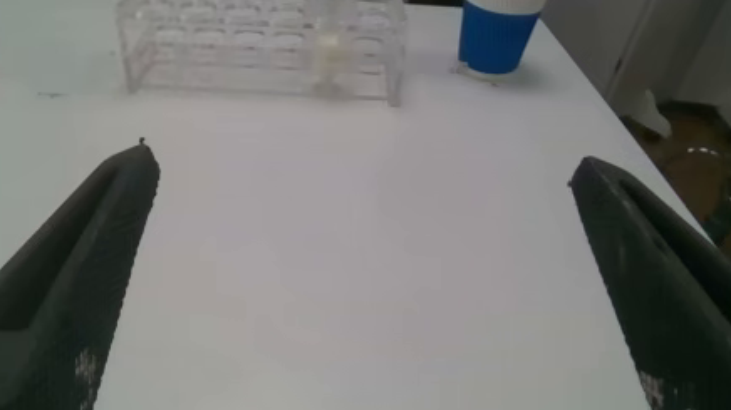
In the depth comparison of pixel <591, 89> and pixel <621, 149>, the closer one is pixel <621, 149>.
The z-distance from the camera to pixel <349, 193> is 15.1 inches.
Pixel <321, 210> lies at roughly 14.5 inches from the camera.
Pixel <145, 114> lies at roughly 17.0 inches from the camera.
